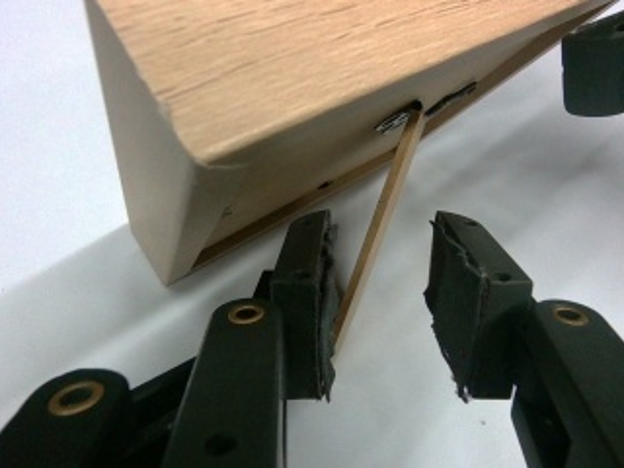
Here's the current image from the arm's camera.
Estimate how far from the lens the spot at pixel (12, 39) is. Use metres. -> 0.215
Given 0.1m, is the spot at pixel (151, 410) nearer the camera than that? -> yes
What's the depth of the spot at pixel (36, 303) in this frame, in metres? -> 0.148
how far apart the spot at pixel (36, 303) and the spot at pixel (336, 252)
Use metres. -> 0.105
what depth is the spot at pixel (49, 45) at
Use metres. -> 0.216
